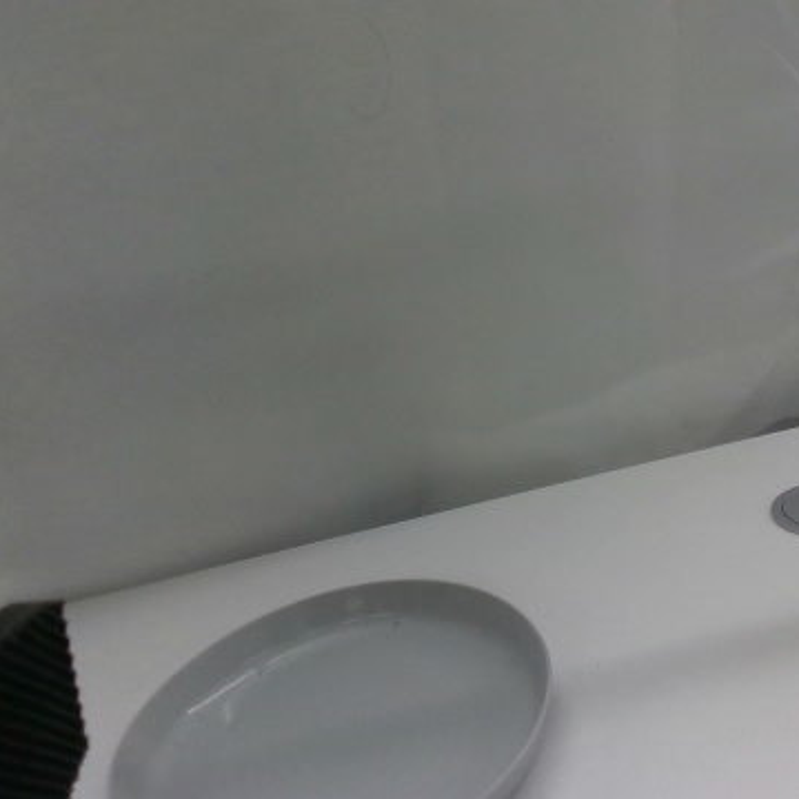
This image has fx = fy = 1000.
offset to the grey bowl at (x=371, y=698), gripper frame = Left by 5 centimetres, down by 21 centimetres and forward by 28 centimetres
